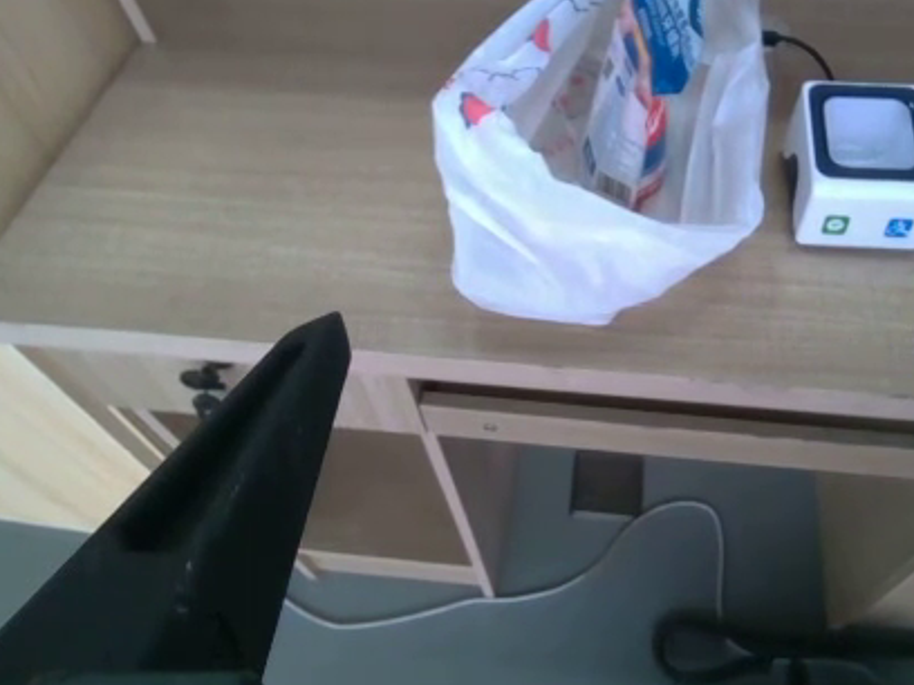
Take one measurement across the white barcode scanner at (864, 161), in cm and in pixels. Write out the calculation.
Physical span ~ 12.0 cm
Edges: (861, 248), (868, 82)
Span in pixels = sqrt((868 - 861)**2 + (248 - 82)**2) = 166 px
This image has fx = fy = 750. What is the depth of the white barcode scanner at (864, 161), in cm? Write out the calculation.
Depth = focal length * physical span / span in pixels = 750 * 12.0 / 166 = 54.2 cm
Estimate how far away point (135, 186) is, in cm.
56.9
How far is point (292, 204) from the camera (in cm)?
55.7
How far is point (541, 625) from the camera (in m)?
1.05
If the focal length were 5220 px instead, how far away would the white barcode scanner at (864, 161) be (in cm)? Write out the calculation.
Depth = focal length * physical span / span in pixels = 5220 * 12.0 / 166 = 377.3 cm
